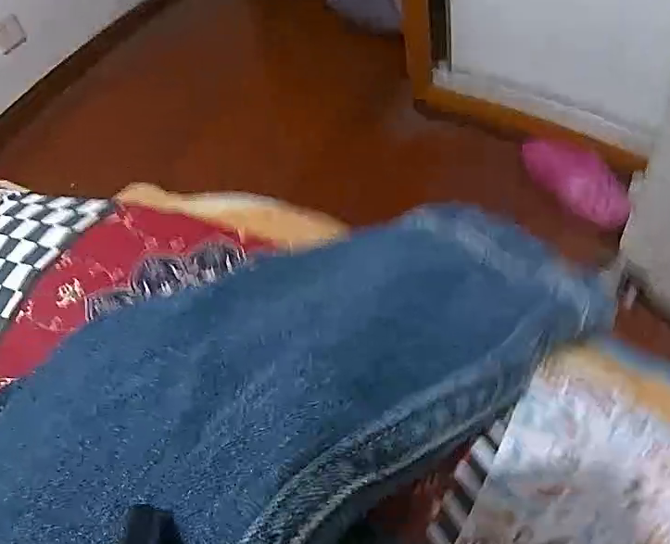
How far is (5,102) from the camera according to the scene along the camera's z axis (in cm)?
135.0

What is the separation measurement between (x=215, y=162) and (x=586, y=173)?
0.760 meters

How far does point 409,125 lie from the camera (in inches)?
48.34

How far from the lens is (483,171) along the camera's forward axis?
3.640ft

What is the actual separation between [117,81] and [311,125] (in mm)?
659

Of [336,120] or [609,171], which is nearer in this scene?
[609,171]

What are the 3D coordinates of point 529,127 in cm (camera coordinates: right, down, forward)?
(39.0, -29.6, 106.3)

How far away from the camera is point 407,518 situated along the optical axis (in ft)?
0.525

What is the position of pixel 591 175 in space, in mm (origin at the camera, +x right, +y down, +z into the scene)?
(484, -196, 985)

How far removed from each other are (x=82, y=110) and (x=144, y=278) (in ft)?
4.560

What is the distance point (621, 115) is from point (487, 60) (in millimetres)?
267

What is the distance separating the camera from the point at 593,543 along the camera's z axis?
15.3 cm

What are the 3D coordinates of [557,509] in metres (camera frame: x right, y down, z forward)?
(0.075, 0.072, 0.162)

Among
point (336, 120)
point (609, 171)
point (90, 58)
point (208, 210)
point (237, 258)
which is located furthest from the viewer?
point (90, 58)

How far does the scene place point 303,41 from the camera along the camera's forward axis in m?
1.548

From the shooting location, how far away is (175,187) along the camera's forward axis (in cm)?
116.7

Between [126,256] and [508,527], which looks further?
[126,256]

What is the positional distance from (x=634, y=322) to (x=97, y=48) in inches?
63.19

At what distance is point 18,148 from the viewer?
134.3 centimetres

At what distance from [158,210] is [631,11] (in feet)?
2.840

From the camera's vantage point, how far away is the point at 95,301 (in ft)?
0.810

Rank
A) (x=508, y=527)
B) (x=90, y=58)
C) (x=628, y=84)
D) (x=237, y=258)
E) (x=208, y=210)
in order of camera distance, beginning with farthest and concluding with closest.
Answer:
(x=90, y=58) > (x=628, y=84) > (x=208, y=210) > (x=237, y=258) > (x=508, y=527)
